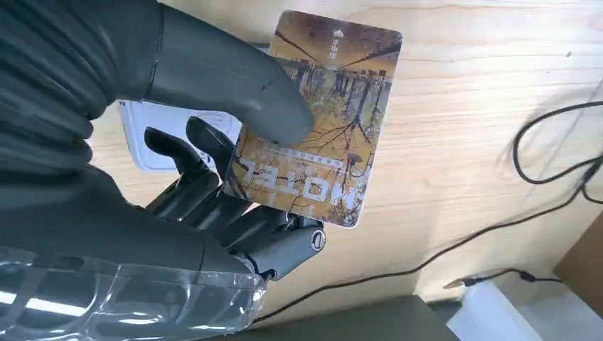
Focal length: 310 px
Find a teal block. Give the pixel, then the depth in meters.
Not in view
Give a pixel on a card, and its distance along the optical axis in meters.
320,121, 0.122 m
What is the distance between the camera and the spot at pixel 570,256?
0.499 m
